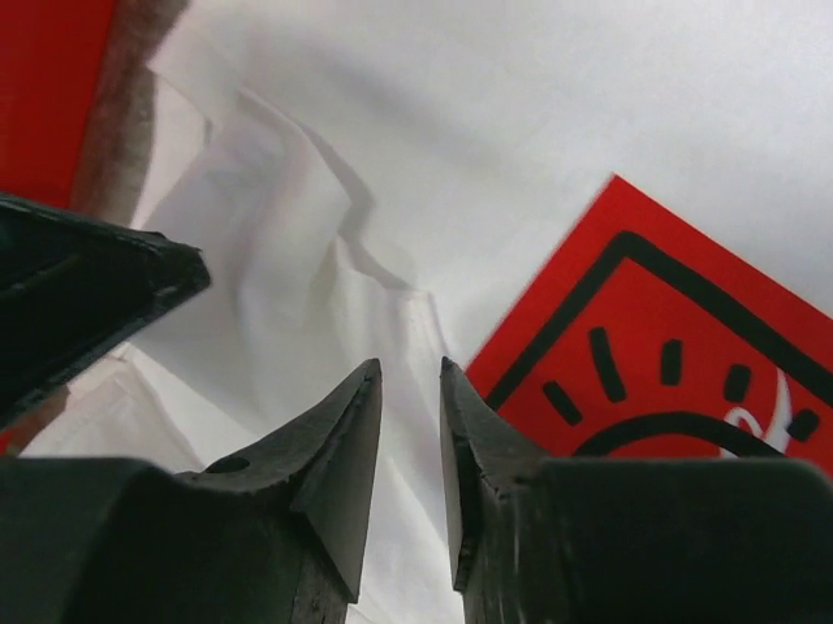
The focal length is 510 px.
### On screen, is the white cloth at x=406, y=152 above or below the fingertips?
above

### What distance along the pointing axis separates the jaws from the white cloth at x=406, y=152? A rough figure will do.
7 cm

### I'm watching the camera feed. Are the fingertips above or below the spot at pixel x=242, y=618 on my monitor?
above

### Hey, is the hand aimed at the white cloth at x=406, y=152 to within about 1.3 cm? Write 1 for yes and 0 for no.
0

